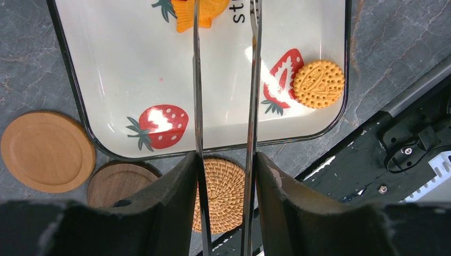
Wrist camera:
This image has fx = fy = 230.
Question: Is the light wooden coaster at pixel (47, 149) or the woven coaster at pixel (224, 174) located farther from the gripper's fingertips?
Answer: the light wooden coaster

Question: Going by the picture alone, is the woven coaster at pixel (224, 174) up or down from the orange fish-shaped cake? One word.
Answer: down

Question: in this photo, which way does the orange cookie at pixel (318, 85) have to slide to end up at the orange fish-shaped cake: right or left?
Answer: left

